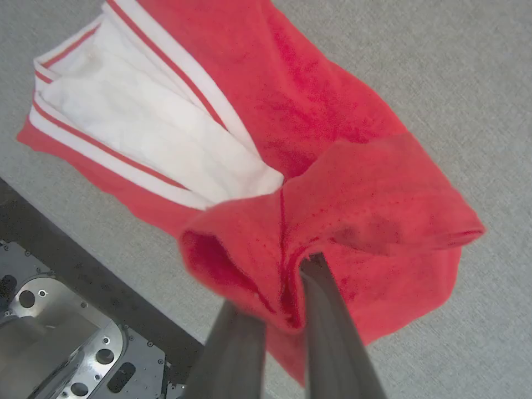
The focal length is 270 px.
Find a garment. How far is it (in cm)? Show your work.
Position in the image: (198, 110)
Endpoints: (90, 24), (425, 313)
Apparent size = sqrt((425 - 90)**2 + (313 - 24)**2) = 442 px
True size ~ 26.6 cm
Depth = focal length * true size / apparent size = 270 * 26.6 / 442 = 16.2 cm
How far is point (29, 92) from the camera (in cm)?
17.5
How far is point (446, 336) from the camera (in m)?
0.192
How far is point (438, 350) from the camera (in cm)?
19.4
